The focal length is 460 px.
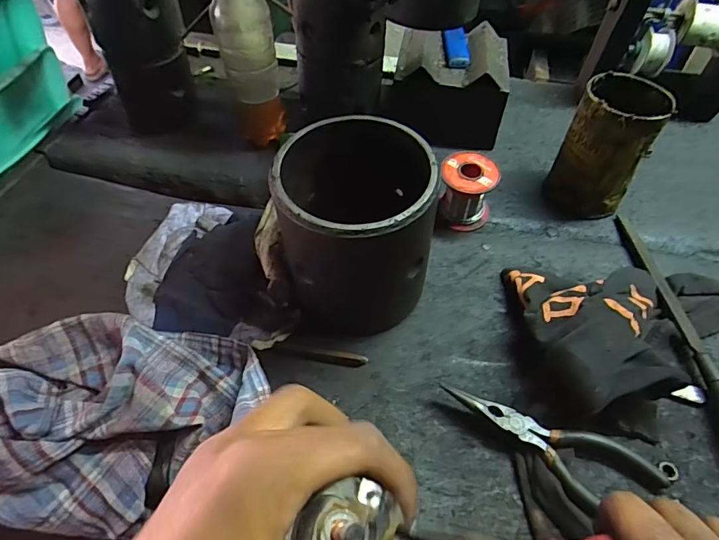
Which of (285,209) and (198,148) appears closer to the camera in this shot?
(285,209)

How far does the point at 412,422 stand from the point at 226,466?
184 millimetres

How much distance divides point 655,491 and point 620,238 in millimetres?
232

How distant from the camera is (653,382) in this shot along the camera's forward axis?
288mm

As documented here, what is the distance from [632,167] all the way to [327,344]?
313 mm

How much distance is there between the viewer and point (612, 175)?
1.340 ft

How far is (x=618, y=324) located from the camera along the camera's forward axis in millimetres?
311

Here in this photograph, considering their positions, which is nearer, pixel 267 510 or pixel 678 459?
pixel 267 510

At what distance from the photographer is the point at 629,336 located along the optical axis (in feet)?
1.031

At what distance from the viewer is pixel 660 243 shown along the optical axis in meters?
0.434

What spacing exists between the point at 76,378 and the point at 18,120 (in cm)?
35.5

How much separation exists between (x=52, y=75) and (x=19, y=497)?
50.0 cm

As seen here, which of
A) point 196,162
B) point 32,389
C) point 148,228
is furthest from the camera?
point 196,162

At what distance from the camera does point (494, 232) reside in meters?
0.438

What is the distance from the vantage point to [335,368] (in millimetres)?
356

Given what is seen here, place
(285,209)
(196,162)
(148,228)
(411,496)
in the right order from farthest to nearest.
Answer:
(196,162), (148,228), (285,209), (411,496)

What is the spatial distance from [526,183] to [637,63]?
0.210m

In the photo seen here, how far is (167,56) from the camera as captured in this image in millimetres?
468

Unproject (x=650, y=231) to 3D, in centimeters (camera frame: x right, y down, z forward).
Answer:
(28.9, -3.8, 44.1)

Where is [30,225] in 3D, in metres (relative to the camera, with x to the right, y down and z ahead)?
(-0.301, -0.041, 0.434)

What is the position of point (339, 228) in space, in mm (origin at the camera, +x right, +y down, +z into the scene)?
(-11, -24, 269)

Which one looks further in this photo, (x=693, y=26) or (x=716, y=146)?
(x=716, y=146)

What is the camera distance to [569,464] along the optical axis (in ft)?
1.002
